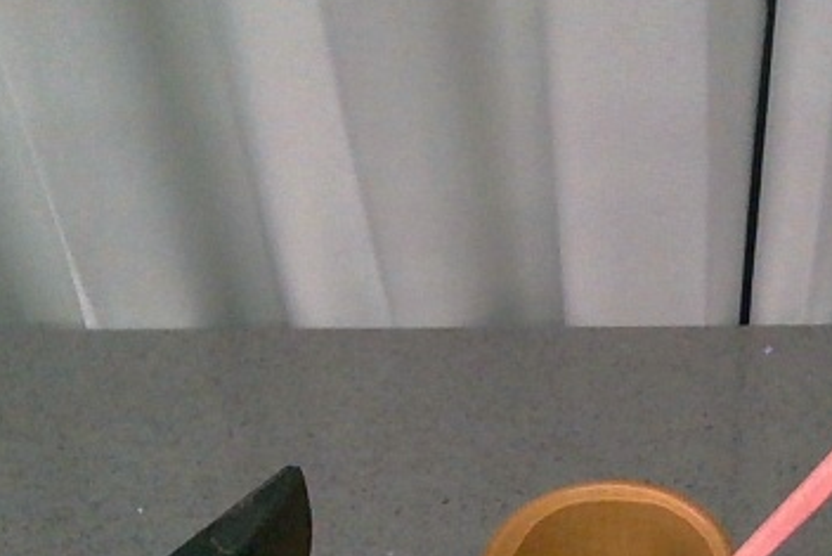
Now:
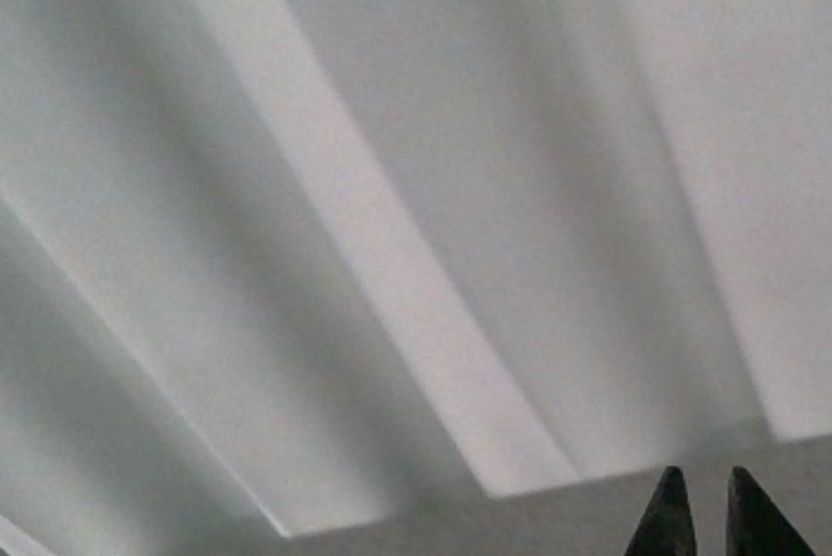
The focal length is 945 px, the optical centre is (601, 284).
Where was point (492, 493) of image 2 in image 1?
[305, 319]
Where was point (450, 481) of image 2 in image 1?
[268, 311]
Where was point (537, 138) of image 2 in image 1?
out of view
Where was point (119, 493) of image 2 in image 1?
out of view
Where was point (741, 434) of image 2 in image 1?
[540, 317]
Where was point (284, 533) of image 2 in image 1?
[90, 323]
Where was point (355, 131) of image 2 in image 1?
out of view
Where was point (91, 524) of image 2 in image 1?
out of view
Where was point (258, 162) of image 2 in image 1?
out of view
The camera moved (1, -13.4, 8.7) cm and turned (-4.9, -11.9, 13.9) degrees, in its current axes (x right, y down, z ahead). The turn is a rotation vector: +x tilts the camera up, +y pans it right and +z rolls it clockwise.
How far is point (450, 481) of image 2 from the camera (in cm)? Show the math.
Match in image 1: (268, 311)
Lens distortion: small
Without the rotation = (268, 311) rotated by (4.9, 11.9, -13.9) degrees = (481, 284)
Shift in y = 284 - 481 = -197 px
Pixels from centre = 284 - 284 = 0 px
Depth = (focal length * move down - pixels from centre * move ahead) / shift = (945 * (-13.4) - 0 * 8.7) / (-197) = (-12663 - 0) / (-197) = -12663 / (-197) = 64.3 cm
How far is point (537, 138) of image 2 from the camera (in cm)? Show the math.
Match in image 1: out of view, so can't triangulate
Estimated depth ≈ 45.8 cm
